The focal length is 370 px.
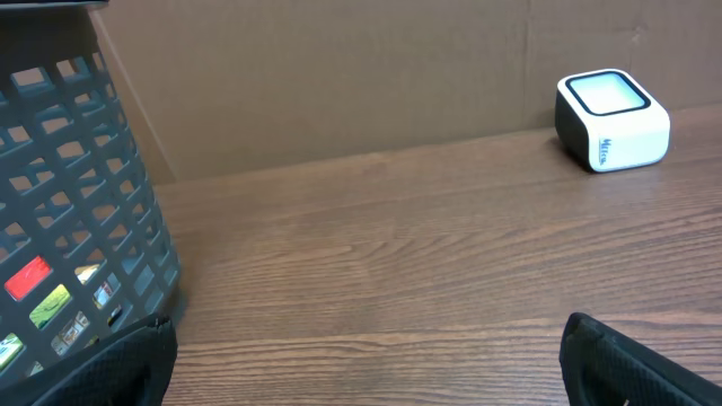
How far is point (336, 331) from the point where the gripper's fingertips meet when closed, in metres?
0.232

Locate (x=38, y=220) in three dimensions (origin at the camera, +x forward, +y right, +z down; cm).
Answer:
(21.7, -19.4, 1.0)

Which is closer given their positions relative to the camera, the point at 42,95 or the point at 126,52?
the point at 42,95

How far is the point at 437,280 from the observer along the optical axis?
1.119 feet

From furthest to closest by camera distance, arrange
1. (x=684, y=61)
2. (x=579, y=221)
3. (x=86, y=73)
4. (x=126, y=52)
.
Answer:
(x=126, y=52)
(x=684, y=61)
(x=579, y=221)
(x=86, y=73)

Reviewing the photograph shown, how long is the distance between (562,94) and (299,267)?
1.288ft

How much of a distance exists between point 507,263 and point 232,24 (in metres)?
0.537

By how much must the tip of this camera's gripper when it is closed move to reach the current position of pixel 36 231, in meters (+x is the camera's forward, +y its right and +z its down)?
(0.117, -0.190, -0.018)

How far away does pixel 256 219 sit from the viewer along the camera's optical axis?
1.675 feet

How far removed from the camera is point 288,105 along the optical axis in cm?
63.3

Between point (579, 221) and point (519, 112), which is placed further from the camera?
point (519, 112)

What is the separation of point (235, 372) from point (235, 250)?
0.184 m

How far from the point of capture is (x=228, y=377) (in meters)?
0.293

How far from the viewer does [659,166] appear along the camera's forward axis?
430mm

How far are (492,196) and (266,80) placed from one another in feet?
1.359

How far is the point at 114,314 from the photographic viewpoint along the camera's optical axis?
270mm

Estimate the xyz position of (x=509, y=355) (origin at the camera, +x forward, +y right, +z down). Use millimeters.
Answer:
(263, 106, 109)

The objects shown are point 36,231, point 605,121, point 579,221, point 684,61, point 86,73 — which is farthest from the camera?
point 684,61

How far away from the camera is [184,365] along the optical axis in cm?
31.2

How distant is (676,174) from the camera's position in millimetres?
411

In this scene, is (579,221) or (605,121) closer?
(579,221)

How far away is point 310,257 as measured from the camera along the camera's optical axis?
0.411 meters

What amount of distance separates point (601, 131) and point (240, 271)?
0.443 m

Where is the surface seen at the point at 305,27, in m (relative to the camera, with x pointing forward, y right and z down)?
(0.564, -0.089, -0.273)

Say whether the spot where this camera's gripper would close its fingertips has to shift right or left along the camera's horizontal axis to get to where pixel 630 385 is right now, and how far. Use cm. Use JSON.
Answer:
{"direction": "right", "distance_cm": 5.2}

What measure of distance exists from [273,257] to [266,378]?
160mm

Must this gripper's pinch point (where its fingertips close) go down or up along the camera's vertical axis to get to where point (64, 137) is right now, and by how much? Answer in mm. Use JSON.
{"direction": "up", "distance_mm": 78}
